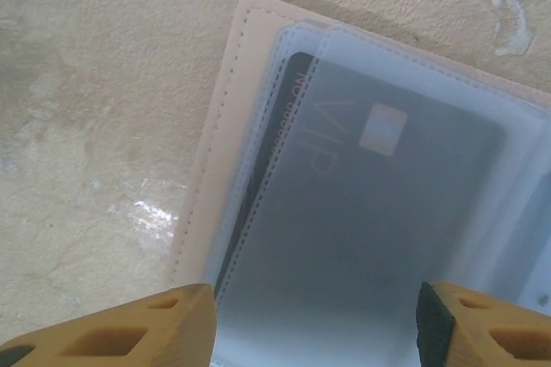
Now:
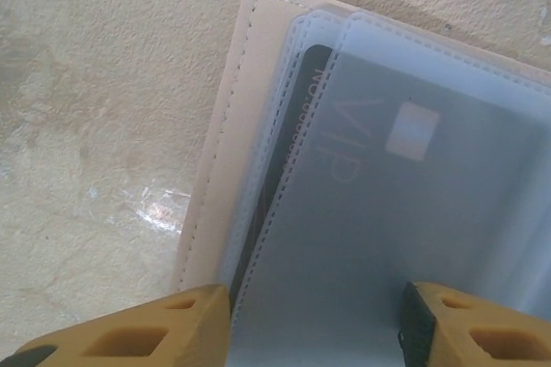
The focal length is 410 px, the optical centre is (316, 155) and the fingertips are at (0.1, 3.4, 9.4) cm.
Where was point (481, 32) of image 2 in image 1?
[445, 43]
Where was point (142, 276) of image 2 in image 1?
[140, 261]
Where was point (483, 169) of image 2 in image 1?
[445, 161]
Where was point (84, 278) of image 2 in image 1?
[85, 263]
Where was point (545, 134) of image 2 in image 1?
[499, 132]
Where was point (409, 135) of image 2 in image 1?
[380, 132]
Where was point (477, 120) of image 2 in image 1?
[440, 120]
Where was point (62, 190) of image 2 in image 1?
[67, 181]
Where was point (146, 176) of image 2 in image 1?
[146, 169]
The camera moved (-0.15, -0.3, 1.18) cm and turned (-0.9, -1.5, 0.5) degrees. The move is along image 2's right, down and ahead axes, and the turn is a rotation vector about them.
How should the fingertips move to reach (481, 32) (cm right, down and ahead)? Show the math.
Match in image 1: (445, 43)
Lens distortion: small
With the camera's turn undone = (445, 43) rotated by (0.9, 1.5, -0.5) degrees = (456, 34)
Disparity in x = 456 − 481 = -25 px
Pixels from centre = 456 − 316 = 140 px
Depth = (focal length × move right − pixels from centre × move ahead) ÷ disparity = (410 × (-0.15) − 140 × 1.18) ÷ (-25) = (-61.5 − 165.2) ÷ (-25) = -226.7 ÷ (-25) = 9.1 cm
Right of the camera = (x − centre x) × depth ÷ focal length = (481 − 316) × 9.1 ÷ 410 = 3.7 cm
Down from the camera = (y − centre y) × depth ÷ focal length = (32 − 155) × 9.1 ÷ 410 = -2.7 cm
From the fingertips = (right, down, depth) − fingertips = (3.7, -2.7, 9.1) − (0.1, 3.4, 9.4) = (3.6, -6.1, -0.3) cm
Would the fingertips close on that exact spot? no
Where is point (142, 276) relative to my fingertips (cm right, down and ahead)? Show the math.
Match in image 1: (140, 261)
Lens distortion: small
With the camera's turn undone = (140, 261) rotated by (0.9, 1.5, -0.5) degrees = (154, 255)
Disparity in y = 255 − 276 = -21 px
Pixels from centre = 255 − 155 = 100 px
Depth = (focal length × move down − pixels from centre × move ahead) ÷ disparity = (410 × (-0.3) − 100 × 1.18) ÷ (-21) = (-123 − 118) ÷ (-21) = -241 ÷ (-21) = 11.5 cm
Right of the camera = (x − centre x) × depth ÷ focal length = (142 − 316) × 11.5 ÷ 410 = -4.9 cm
Down from the camera = (y − centre y) × depth ÷ focal length = (276 − 155) × 11.5 ÷ 410 = 3.4 cm
From the fingertips = (right, down, depth) − fingertips = (-4.9, 3.4, 11.5) − (0.1, 3.4, 9.4) = (-5.0, 0.0, 2.1) cm
Would the fingertips close on that exact spot? no
